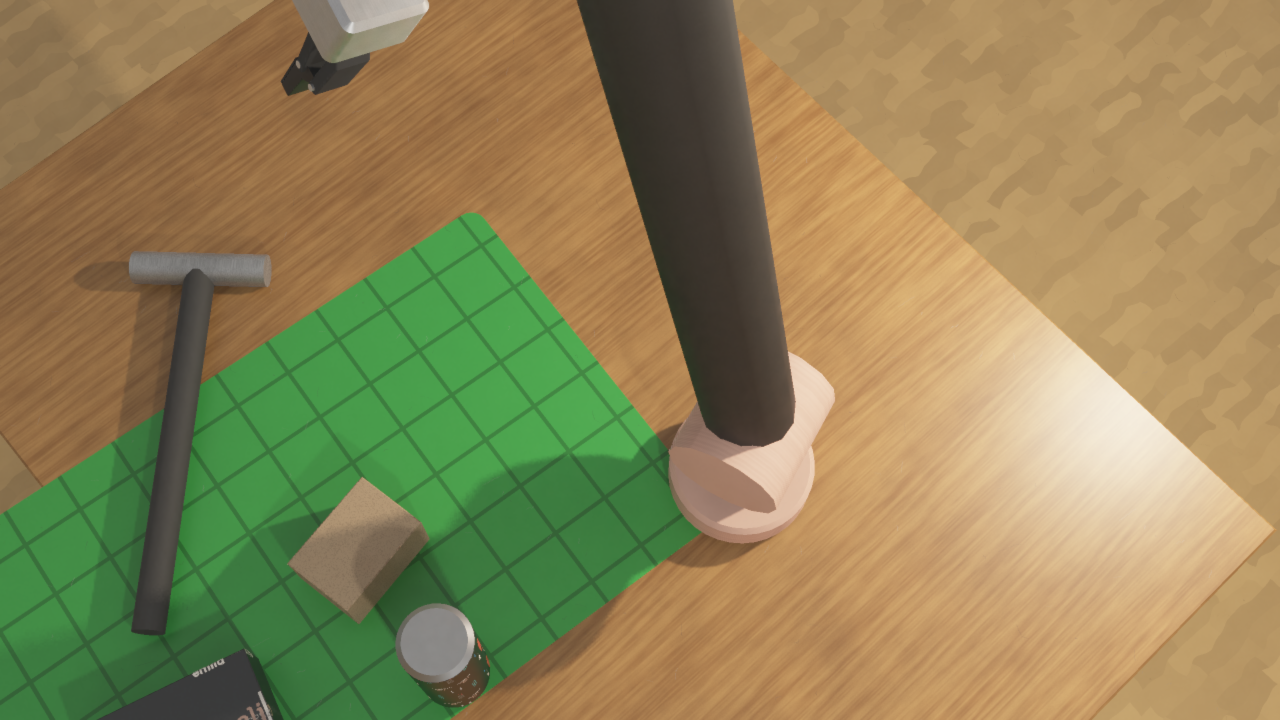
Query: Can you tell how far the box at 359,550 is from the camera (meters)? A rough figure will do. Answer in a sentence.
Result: Looking through the camera, the box at 359,550 is about 1.07 meters away.
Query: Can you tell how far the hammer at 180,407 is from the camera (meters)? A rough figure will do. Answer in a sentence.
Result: Looking through the camera, the hammer at 180,407 is about 1.13 meters away.
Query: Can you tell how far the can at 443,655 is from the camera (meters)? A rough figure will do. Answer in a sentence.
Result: Looking through the camera, the can at 443,655 is about 0.96 meters away.
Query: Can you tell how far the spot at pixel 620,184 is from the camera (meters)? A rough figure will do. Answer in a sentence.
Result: Looking through the camera, the spot at pixel 620,184 is about 1.24 meters away.
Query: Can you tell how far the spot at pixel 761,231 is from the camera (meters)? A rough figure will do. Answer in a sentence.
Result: Looking through the camera, the spot at pixel 761,231 is about 0.77 meters away.
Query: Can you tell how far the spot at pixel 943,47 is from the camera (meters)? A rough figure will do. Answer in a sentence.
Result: Looking through the camera, the spot at pixel 943,47 is about 2.26 meters away.
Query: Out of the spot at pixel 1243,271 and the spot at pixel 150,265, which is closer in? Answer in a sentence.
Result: Between the spot at pixel 1243,271 and the spot at pixel 150,265, the one that comes first in depth is the spot at pixel 150,265.
